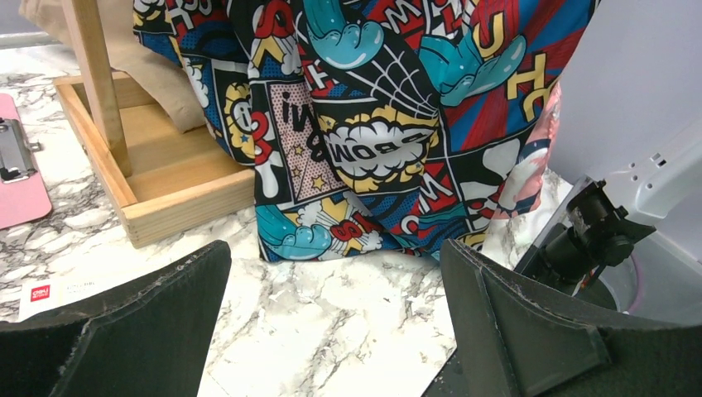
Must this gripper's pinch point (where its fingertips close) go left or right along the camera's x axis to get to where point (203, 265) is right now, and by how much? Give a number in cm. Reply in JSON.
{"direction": "left", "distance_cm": 4.4}

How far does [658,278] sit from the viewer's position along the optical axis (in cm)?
61.1

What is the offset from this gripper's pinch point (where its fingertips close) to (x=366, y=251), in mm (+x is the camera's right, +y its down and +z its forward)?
(22, 43, 306)

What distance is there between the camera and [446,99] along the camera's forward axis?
1.007 ft

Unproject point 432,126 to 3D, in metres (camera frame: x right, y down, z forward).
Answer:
(0.071, -0.070, 0.324)

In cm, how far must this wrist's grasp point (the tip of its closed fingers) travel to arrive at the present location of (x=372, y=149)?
20.6

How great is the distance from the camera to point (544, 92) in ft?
1.029

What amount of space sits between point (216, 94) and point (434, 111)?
230mm

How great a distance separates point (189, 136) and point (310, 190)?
215 millimetres

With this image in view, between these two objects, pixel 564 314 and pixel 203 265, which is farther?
pixel 203 265

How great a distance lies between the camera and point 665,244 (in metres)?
0.688

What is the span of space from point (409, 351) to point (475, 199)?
7.11 inches

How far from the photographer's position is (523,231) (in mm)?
583

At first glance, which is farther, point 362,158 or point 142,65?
point 142,65

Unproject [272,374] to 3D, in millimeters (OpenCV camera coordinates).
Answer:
(-77, 162, 336)

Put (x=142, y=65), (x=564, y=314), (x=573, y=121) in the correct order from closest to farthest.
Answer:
(x=564, y=314), (x=142, y=65), (x=573, y=121)

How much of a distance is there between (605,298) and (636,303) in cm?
6.0

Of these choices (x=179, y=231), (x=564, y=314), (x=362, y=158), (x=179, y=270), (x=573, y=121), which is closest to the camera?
(x=564, y=314)

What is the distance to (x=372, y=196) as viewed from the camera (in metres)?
0.382

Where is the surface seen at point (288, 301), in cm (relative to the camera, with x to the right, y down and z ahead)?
(-7.1, 10.7, 38.6)

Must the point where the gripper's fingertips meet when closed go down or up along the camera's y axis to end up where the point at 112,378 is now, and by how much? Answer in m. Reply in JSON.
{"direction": "down", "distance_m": 0.018}

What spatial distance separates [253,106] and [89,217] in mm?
216

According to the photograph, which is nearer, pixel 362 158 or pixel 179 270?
pixel 179 270

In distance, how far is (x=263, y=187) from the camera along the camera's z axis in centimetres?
38.6

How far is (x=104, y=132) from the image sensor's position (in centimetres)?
36.4

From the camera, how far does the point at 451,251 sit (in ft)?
0.443

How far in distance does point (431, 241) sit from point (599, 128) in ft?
1.724
